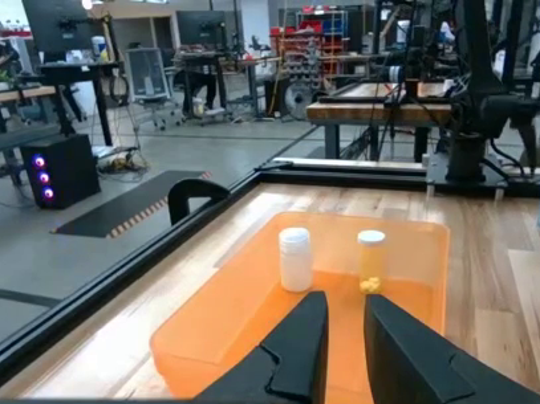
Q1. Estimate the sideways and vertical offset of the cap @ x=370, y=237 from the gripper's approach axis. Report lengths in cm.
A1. right 4.8, down 8.6

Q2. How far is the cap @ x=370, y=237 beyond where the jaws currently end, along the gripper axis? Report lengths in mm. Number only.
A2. 308

